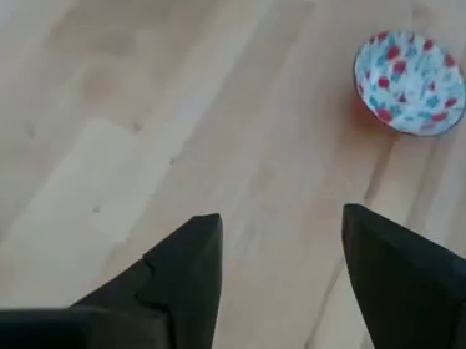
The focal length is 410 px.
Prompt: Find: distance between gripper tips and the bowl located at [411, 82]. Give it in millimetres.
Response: 382

